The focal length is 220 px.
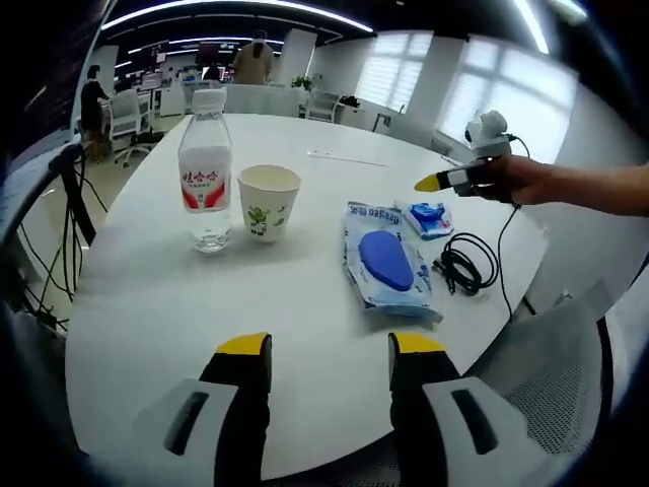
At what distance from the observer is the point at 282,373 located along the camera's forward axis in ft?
0.502

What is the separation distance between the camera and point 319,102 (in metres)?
2.924

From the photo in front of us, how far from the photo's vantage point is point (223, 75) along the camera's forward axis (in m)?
2.178

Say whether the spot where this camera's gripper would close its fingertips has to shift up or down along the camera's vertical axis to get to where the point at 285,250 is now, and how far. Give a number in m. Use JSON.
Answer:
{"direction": "up", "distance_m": 0.041}

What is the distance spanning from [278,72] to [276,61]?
363mm

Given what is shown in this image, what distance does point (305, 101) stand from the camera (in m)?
2.842

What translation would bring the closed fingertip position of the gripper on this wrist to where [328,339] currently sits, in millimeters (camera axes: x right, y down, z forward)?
(0, 42, 65)

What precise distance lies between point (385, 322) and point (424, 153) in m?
1.318

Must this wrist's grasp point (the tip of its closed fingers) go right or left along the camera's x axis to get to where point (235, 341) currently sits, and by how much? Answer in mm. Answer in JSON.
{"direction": "left", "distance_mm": 48}

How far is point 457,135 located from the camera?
2230 mm

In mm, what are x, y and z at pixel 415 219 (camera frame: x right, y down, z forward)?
(161, -44, 385)

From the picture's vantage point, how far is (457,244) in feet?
1.338

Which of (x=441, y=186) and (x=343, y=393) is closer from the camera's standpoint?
(x=343, y=393)

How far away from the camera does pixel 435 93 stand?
2.325 m

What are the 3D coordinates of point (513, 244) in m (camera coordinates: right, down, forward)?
(0.652, 0.005, 0.558)

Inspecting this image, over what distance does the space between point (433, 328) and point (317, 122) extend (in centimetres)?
109.7

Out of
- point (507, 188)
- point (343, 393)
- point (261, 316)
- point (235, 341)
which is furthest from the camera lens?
point (507, 188)

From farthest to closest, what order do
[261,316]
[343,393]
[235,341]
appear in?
[261,316] > [343,393] > [235,341]

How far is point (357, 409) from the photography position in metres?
0.142

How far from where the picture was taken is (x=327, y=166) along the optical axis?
51.3 centimetres

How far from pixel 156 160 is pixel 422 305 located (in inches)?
23.61

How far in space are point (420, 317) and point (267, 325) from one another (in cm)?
17.3

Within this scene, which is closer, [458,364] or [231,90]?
[458,364]

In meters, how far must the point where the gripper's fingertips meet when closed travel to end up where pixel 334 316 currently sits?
0.091

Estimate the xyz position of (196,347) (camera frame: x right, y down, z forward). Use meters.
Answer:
(-0.117, 0.091, 0.143)

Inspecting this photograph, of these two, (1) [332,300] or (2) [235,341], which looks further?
(1) [332,300]

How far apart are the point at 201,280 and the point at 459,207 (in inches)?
27.94
